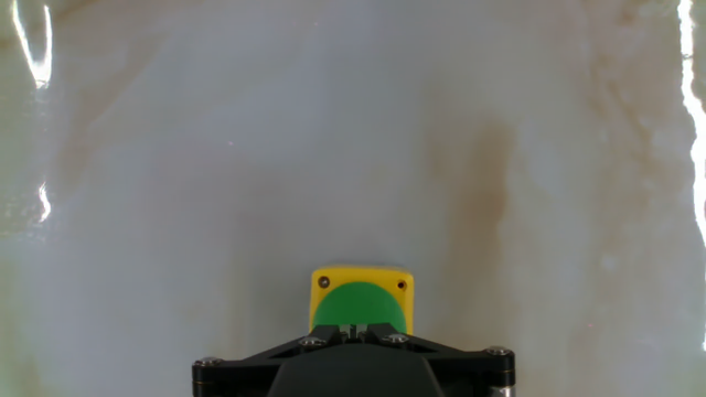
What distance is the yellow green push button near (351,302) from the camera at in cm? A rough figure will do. 29 centimeters
